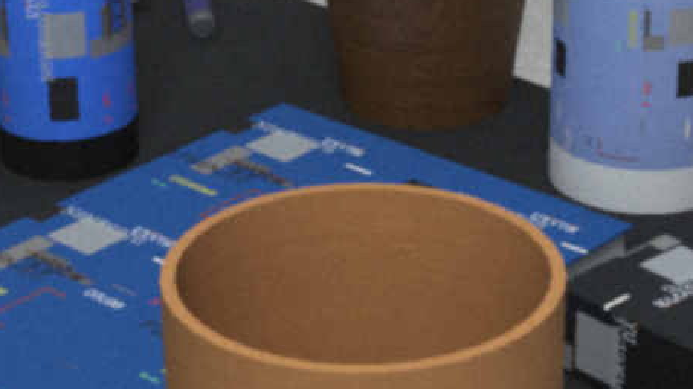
what depth is the point at (x=672, y=350) at
Use a full sentence.
The point at (x=672, y=350) appears at a camera distance of 0.56 meters.
How much further from the camera does the point at (x=54, y=81) appear to be than the mug at pixel (x=364, y=308)? Use a full sentence.
The point at (x=54, y=81) is farther from the camera than the mug at pixel (x=364, y=308) by 0.19 meters.
Which is further off, the point at (x=306, y=295) or the point at (x=440, y=17)? Use a full sentence.
In terms of distance to the camera, between the point at (x=306, y=295) and the point at (x=440, y=17) the larger belongs to the point at (x=440, y=17).
